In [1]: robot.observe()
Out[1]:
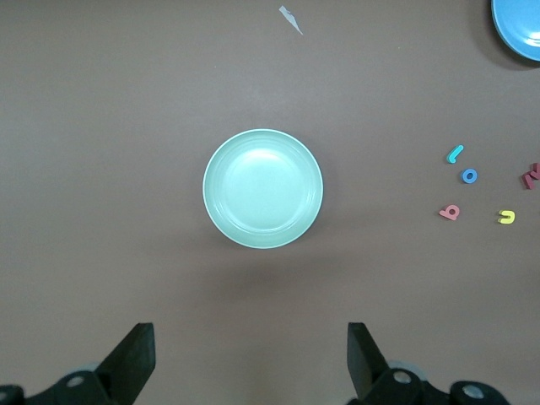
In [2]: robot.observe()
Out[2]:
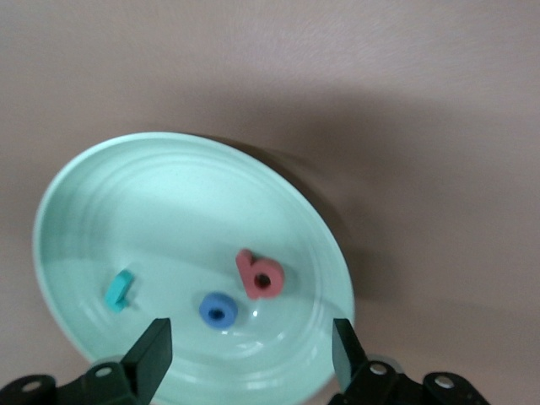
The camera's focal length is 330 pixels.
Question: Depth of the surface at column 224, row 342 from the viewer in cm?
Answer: 22.5 centimetres

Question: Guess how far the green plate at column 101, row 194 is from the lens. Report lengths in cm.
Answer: 19.4 centimetres

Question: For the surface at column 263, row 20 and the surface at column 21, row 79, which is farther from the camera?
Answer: The surface at column 21, row 79

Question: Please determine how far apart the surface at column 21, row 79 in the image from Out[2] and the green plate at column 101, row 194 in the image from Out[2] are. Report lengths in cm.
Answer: 8.0 centimetres

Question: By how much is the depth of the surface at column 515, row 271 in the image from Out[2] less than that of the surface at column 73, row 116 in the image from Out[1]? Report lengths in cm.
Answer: 36.5 centimetres

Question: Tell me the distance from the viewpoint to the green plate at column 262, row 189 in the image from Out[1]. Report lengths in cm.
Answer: 56.0 centimetres

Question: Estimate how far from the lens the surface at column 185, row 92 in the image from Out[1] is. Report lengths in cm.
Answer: 53.8 centimetres

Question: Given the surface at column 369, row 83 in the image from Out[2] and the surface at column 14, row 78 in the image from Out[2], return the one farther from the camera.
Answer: The surface at column 14, row 78 in the image from Out[2]

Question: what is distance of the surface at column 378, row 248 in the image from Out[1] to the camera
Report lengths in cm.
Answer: 58.3 centimetres

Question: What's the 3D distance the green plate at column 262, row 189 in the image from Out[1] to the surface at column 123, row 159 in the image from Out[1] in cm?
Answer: 24.2 centimetres

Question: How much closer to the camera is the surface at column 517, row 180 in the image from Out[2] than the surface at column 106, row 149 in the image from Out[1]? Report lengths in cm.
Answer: 39.1 centimetres

